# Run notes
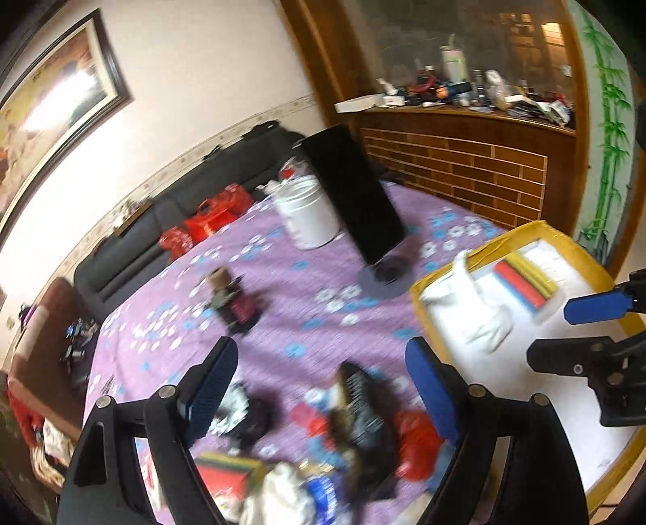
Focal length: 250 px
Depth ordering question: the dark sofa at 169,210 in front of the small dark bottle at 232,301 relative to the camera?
Nope
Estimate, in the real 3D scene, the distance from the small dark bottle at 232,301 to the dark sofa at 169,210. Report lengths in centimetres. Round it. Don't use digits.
One hundred twenty-four centimetres
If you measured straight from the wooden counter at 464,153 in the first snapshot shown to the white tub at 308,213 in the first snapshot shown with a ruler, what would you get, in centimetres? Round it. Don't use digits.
Seventy-five centimetres
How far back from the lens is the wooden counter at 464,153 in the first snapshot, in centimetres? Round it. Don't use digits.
Seventy-five centimetres
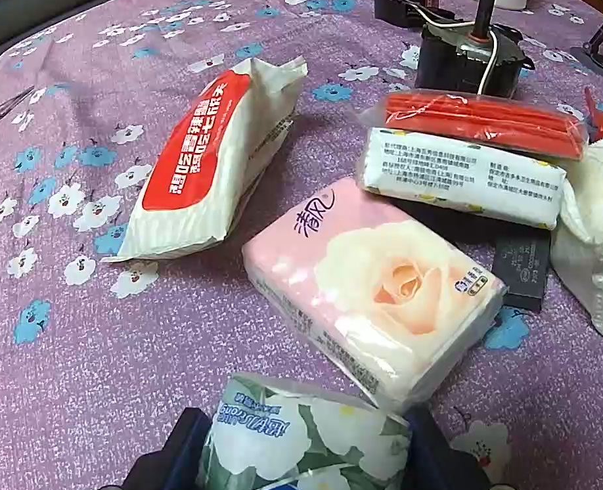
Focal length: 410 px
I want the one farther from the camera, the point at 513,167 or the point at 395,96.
The point at 395,96
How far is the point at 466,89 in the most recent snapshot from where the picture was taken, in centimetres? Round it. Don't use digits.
Nineteen centimetres
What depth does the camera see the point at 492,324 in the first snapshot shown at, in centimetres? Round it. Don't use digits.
Twenty centimetres
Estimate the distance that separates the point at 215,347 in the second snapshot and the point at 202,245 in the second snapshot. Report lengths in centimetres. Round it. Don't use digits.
Four centimetres
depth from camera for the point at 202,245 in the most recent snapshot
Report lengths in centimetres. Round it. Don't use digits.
Fourteen centimetres
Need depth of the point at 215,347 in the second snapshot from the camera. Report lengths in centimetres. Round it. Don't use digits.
Fourteen centimetres
